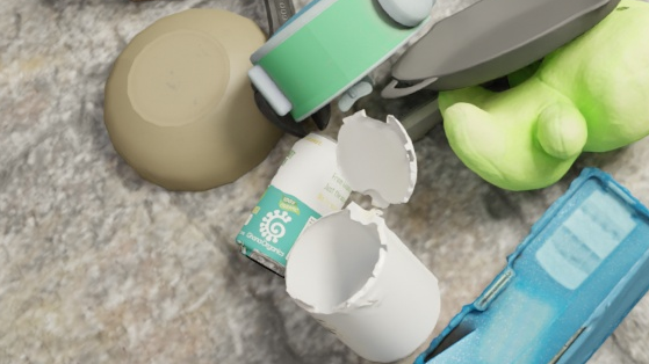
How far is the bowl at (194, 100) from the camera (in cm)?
83.2
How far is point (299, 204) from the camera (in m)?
0.755
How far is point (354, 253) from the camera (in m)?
0.676
